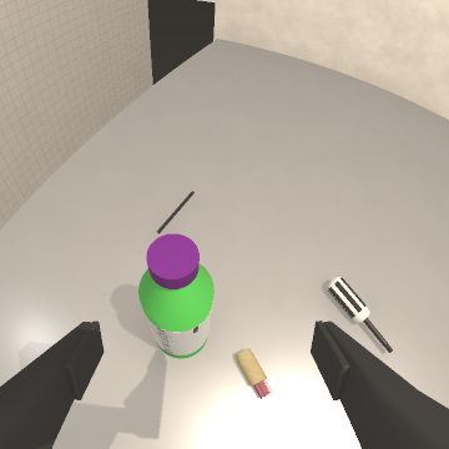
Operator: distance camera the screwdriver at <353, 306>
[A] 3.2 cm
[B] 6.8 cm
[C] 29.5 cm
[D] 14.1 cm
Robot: [C]
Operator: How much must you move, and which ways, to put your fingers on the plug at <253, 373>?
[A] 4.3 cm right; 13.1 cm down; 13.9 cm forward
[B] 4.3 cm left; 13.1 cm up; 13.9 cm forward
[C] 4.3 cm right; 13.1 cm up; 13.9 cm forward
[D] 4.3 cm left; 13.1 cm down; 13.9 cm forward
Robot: [A]
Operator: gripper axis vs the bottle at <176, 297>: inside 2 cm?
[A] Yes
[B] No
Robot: [B]
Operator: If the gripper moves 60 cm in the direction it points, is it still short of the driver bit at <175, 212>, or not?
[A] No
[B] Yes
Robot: [A]
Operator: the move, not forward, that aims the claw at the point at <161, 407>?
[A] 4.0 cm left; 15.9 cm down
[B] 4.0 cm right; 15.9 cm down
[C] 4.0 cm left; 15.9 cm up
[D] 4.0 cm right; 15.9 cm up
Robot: [A]
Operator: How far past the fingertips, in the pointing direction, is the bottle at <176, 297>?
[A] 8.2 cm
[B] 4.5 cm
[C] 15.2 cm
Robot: [A]
